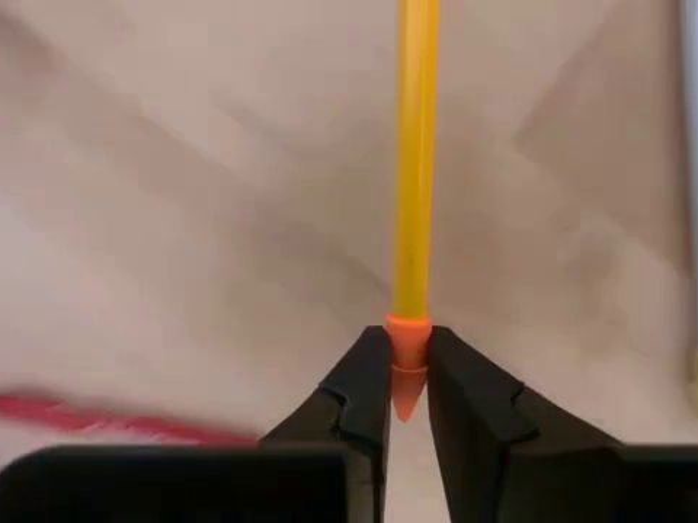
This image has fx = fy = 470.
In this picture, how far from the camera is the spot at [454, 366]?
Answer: 83 mm
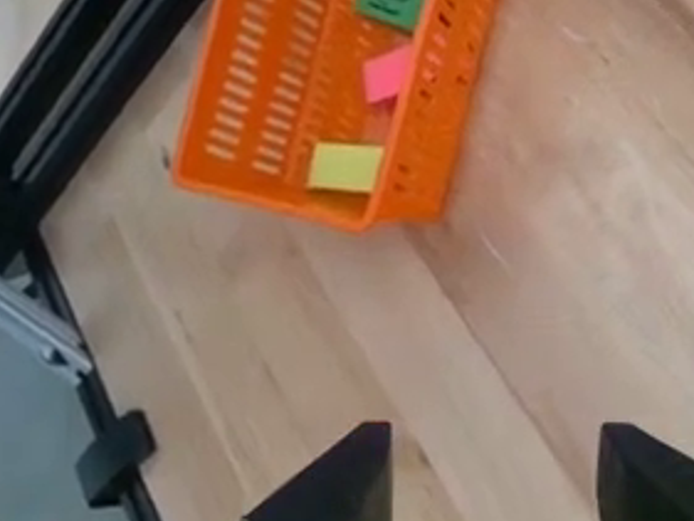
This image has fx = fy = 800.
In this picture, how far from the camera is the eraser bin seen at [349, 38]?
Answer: 376 mm
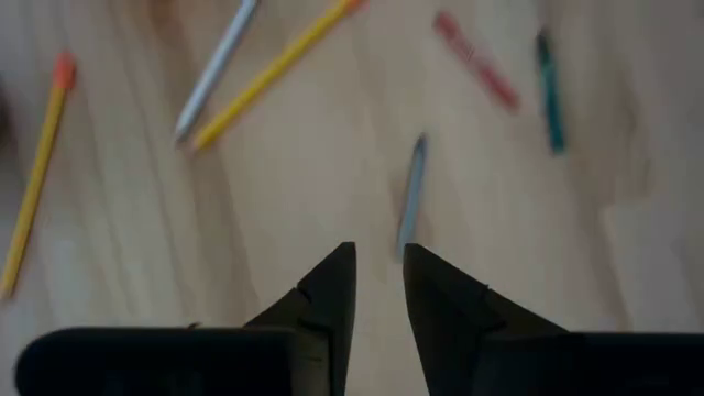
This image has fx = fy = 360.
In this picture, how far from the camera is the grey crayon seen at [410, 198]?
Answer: 253 mm
